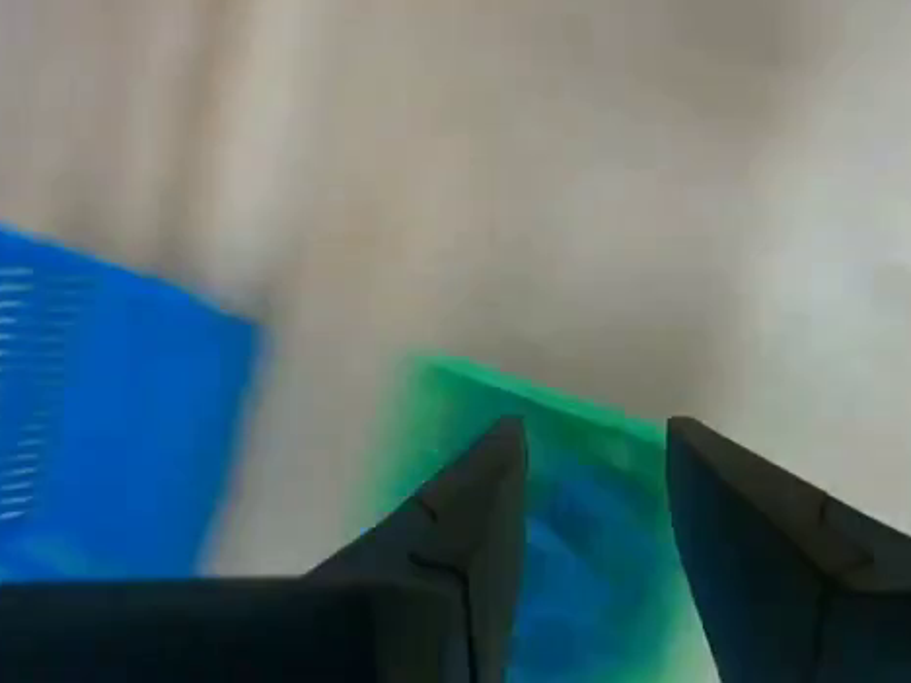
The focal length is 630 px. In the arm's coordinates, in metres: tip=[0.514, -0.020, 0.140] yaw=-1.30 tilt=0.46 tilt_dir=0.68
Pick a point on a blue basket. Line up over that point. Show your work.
Blue basket: at (88, 368)
Spot straight below the gripper: (628, 400)
Gap right in the picture ≈ -0.247 m
Gap up in the picture ≈ 0.011 m
Picture right, in the arm's axes = (cos(yaw), sin(yaw)) = (cos(-1.30), sin(-1.30)) = (0.267, -0.964)
Picture up, in the arm's axes = (-sin(yaw), cos(yaw)) = (0.964, 0.267)
Move = gap right * picture right + gap up * picture up = -0.247 * (0.267, -0.964) + 0.011 * (0.964, 0.267) = (-0.055, 0.241) m
Target = tip + move = (0.514, -0.020) + (-0.055, 0.241) = (0.459, 0.221) m
Distance to move = sqrt((-0.055)^2 + 0.241^2) = 0.247 m
Lined up to begin with (within 0.02 m)? 0.247 >= 0.02, so no
